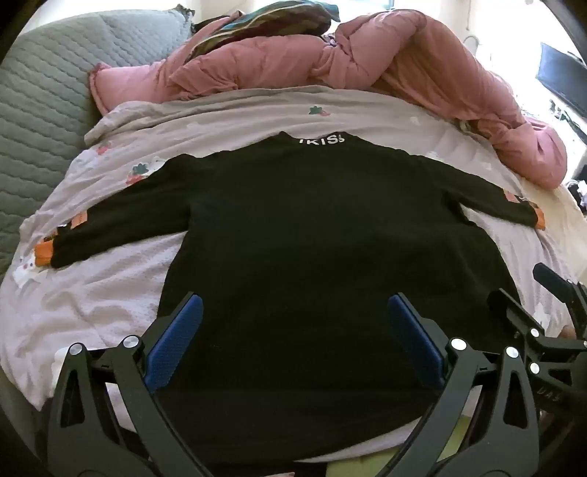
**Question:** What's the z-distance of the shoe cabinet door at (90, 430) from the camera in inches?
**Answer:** Not in view.

**Question:** depth from camera for the surface at (335, 182)
Answer in inches.
**Answer:** 12.5 in.

**Question:** How far off is the bed at (109, 312) from whoever took this picture in inches?
**Answer:** 6.3 in.

**Question:** Find a rumpled pink quilt. Give the pixel, then the depth in inches.
**Answer:** (421, 73), 19.3 in

**Question:** Locate the black sweater and estimate the distance from the camera (inches).
**Answer:** (312, 239), 9.5 in

**Question:** Please determine how far apart the surface at (160, 130) and the surface at (280, 77) are. Answer in inches.
**Answer:** 14.0 in.

